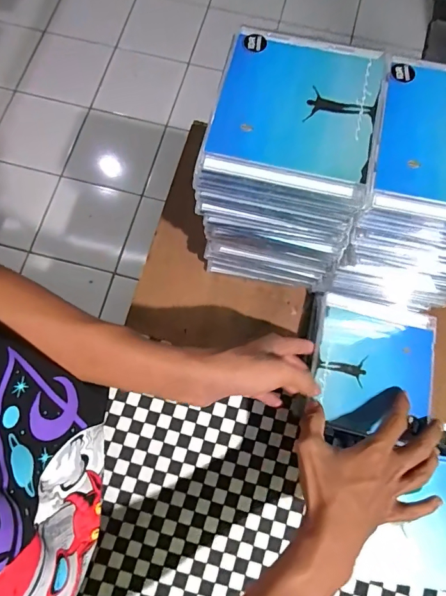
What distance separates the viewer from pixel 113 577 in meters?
0.40

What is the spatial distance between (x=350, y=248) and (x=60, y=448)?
0.920 ft

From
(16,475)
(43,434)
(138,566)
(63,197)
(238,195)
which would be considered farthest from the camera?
(63,197)

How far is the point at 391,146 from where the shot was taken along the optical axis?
306 millimetres

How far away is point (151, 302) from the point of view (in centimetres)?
47.8

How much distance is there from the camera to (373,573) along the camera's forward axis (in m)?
0.41

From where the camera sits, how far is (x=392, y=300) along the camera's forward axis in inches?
17.93

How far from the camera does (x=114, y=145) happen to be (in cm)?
164.2

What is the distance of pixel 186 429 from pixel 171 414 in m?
0.02

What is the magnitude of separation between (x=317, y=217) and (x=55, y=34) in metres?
1.91

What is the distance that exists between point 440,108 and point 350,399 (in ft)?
0.91

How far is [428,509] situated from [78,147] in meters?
1.68

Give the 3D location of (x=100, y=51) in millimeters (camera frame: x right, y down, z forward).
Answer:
(-529, -1064, 1734)

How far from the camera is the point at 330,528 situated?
1.035 ft

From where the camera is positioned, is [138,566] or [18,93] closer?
[138,566]

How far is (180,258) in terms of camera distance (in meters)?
0.50

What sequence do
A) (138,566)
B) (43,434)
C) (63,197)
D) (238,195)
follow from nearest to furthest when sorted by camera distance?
(43,434), (238,195), (138,566), (63,197)

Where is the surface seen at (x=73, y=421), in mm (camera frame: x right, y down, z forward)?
(-113, 93, 307)

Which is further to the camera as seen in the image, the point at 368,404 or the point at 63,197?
the point at 63,197

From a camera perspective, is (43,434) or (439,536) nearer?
(43,434)

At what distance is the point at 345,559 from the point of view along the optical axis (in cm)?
31.4

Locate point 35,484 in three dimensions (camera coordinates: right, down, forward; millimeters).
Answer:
(-123, 122, 265)

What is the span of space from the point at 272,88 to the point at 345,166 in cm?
8.9
